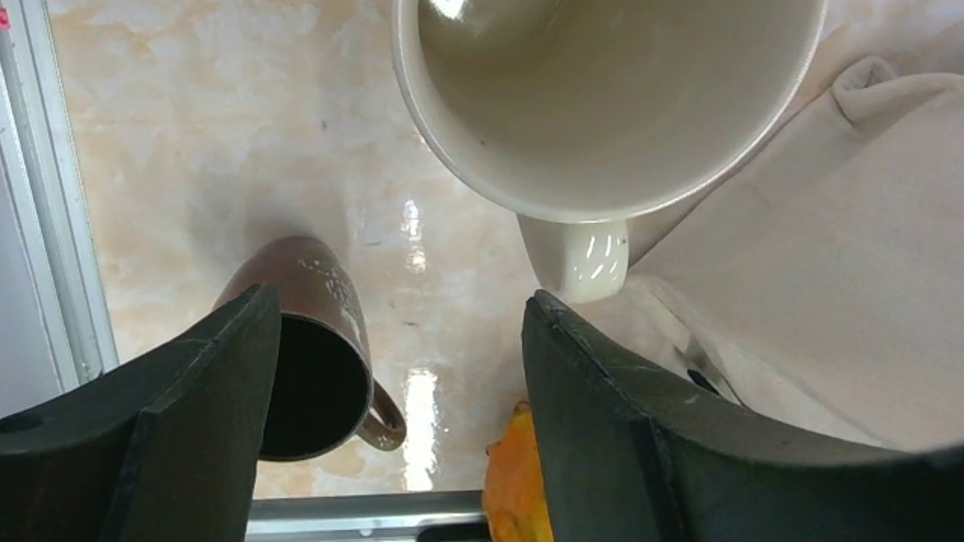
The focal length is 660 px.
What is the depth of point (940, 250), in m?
0.224
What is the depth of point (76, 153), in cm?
28.2
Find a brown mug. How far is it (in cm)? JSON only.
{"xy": [310, 344], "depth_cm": 27.2}
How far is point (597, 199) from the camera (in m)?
0.155
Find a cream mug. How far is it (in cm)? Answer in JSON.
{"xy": [613, 26], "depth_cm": 21.8}
